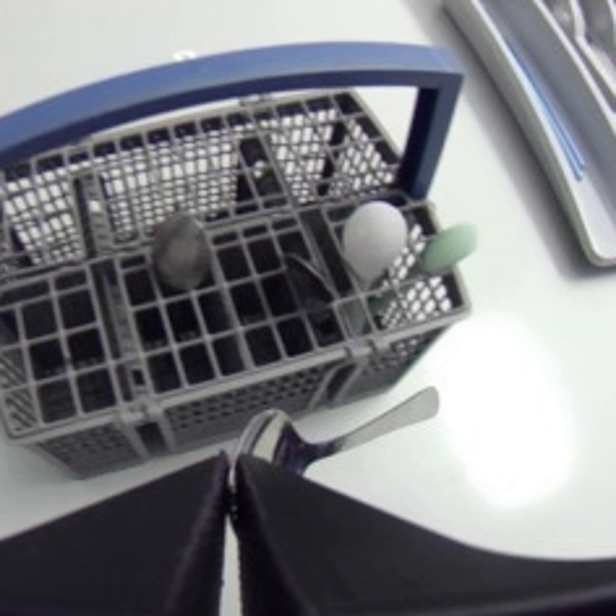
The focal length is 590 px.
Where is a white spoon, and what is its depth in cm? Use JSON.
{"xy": [377, 233], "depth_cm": 24.5}
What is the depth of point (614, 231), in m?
0.429
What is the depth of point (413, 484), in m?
0.345
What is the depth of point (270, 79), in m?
0.185
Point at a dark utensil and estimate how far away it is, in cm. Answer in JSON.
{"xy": [184, 251], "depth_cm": 25.1}
